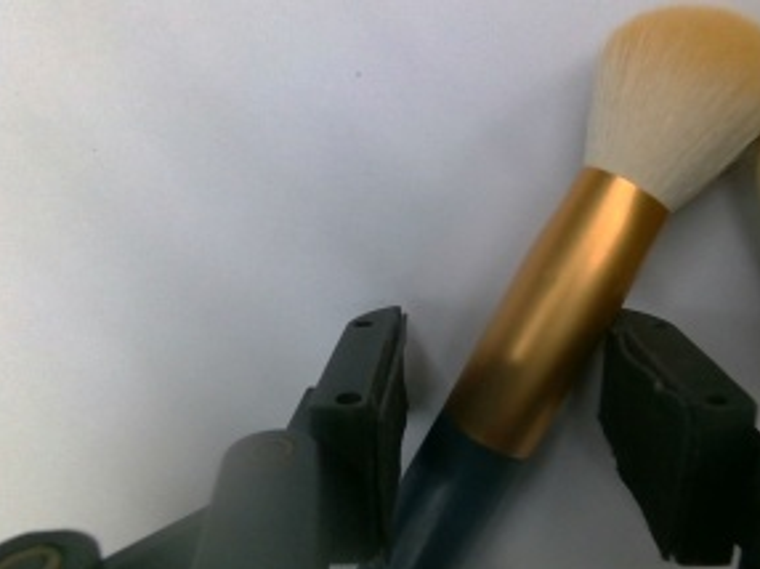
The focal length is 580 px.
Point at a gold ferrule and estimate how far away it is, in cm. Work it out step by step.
Location: (562, 301)
Endpoints: (479, 442), (629, 185)
Span in pixels = √((629 - 479)² + (442 - 185)²) = 298 px
Physical span ≈ 4.6 cm
Depth = focal length · physical span / span in pixels = 580 · 4.6 / 298 = 9.0 cm
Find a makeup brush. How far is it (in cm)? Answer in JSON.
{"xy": [692, 81], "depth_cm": 7.9}
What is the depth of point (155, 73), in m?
0.10
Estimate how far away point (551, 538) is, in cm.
10.9
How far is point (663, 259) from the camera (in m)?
0.10
